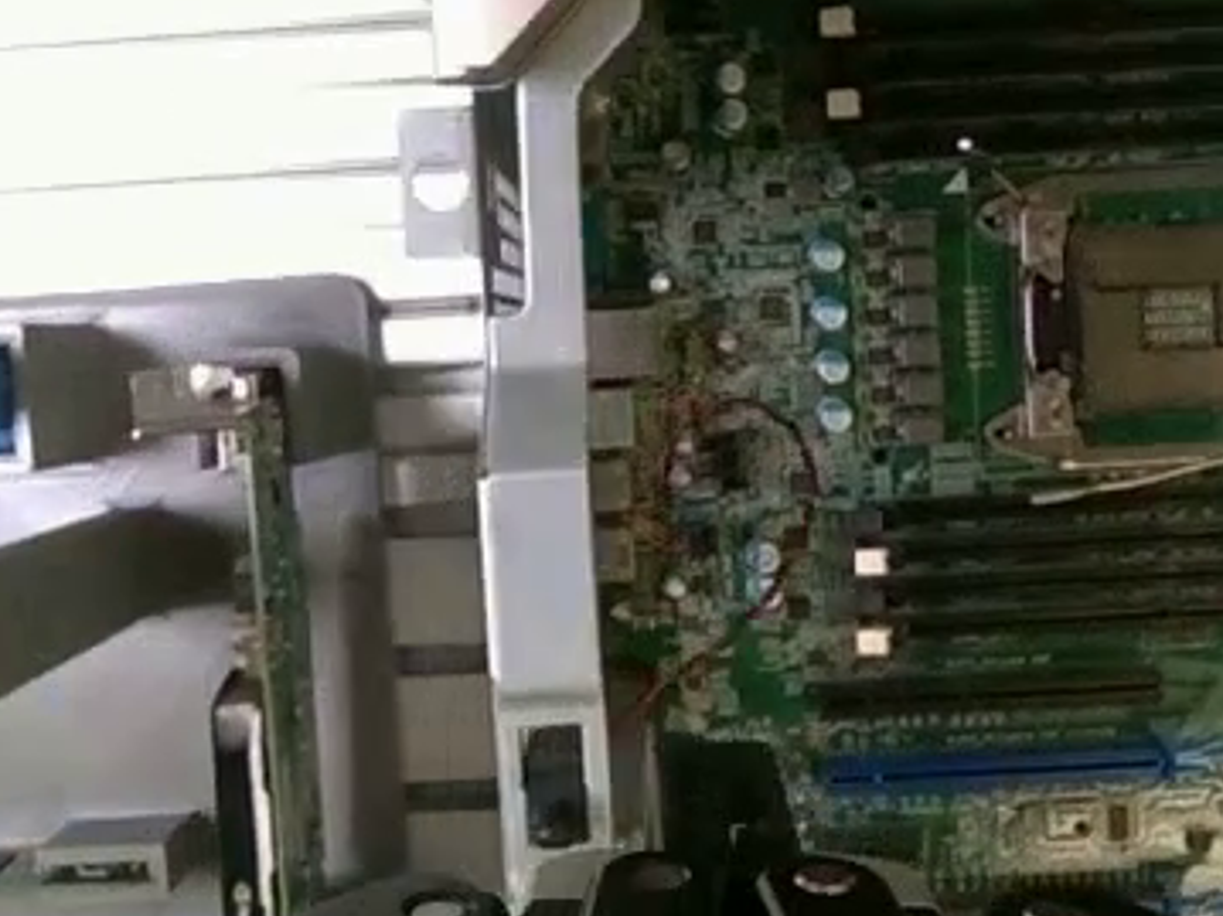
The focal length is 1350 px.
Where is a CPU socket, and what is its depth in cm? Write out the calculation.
Position in the image: (1180, 297)
Opposite edges: (1161, 172), (1172, 461)
Apparent size = sqrt((1172 - 1161)^2 + (461 - 172)^2) = 289 px
Actual size ≈ 7.5 cm
Depth = focal length * actual size / apparent size = 1350 * 7.5 / 289 = 35.0 cm
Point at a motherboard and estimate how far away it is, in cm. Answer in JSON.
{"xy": [1142, 434], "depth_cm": 34.8}
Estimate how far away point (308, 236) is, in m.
0.378
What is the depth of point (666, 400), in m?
0.352
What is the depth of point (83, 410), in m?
0.363
